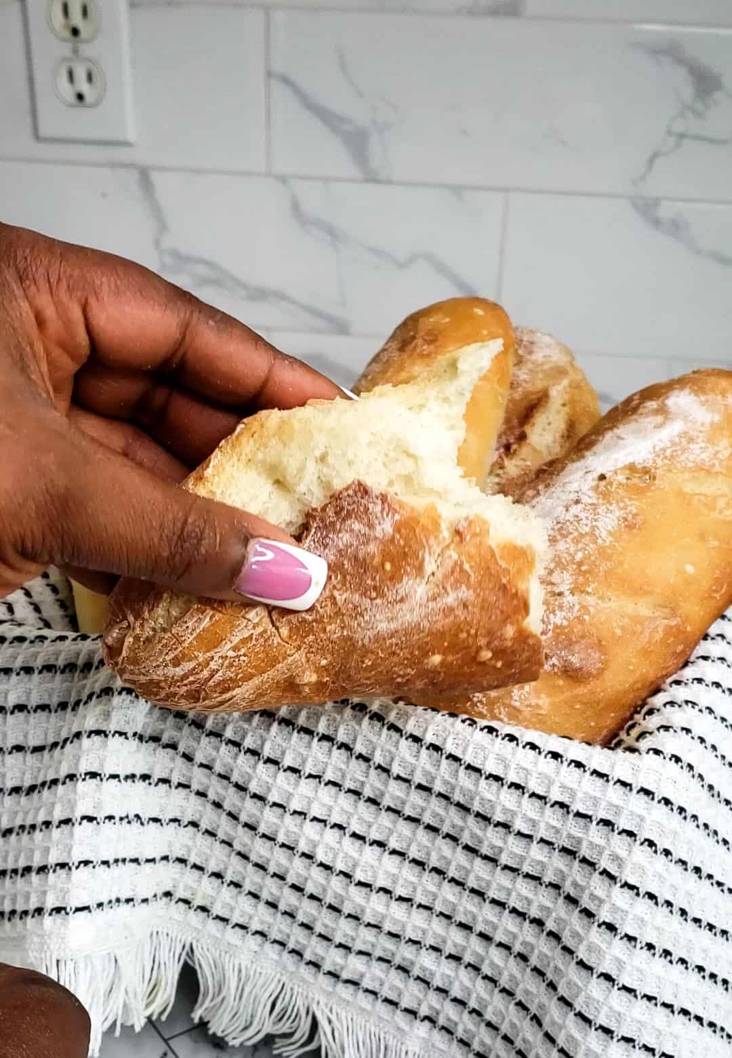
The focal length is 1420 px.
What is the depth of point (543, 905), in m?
0.362
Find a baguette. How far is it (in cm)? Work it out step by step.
Pixel: (373, 547)
Opposite edges: (158, 703), (507, 395)
Size in pixels = √((507 - 158)² + (703 - 395)²) = 465 px
Actual size ≈ 11.5 cm
Distance = focal length · actual size / size in pixels = 1420 · 11.5 / 465 = 35.1 cm
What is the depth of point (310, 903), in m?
0.390
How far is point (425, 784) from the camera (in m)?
0.370
